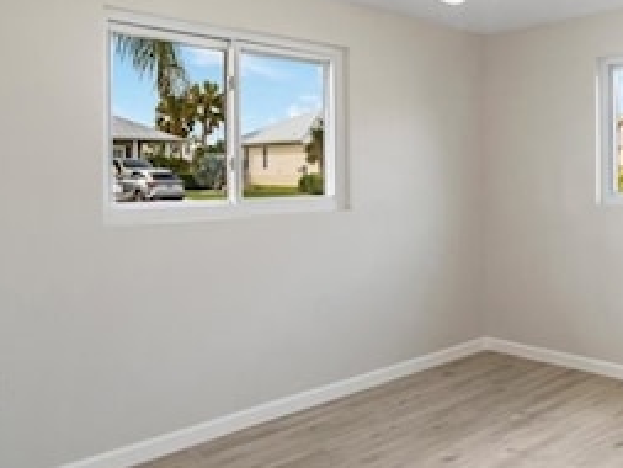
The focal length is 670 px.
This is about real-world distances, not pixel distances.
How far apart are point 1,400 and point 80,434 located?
0.35 metres

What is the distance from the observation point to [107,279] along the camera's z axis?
3.25 meters

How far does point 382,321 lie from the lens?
415 cm

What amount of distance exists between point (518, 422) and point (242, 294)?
60.9 inches

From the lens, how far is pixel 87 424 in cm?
323

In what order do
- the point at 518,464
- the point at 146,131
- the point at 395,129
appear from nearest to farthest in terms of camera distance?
the point at 518,464 → the point at 146,131 → the point at 395,129

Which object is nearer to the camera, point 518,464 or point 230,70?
point 518,464

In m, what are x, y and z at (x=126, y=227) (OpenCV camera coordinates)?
(-0.76, -0.04, 3.29)

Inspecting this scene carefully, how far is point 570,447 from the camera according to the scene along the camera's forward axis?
299cm

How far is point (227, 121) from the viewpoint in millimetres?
3610

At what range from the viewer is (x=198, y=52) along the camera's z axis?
11.5ft

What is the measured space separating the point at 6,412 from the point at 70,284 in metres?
0.52

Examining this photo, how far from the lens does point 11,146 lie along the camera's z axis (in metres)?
3.00

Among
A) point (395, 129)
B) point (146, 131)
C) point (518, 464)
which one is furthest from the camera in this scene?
point (395, 129)

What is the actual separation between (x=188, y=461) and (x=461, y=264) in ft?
7.00

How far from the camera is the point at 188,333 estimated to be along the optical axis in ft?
11.4

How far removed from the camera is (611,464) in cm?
276

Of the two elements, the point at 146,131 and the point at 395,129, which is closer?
the point at 146,131

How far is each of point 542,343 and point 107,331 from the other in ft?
8.66

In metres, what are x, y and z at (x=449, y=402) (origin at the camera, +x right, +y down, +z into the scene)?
(0.79, 0.94, 3.71)

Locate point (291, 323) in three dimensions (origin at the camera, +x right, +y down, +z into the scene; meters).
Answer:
(-0.06, 0.47, 3.78)

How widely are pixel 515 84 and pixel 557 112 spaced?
1.33ft
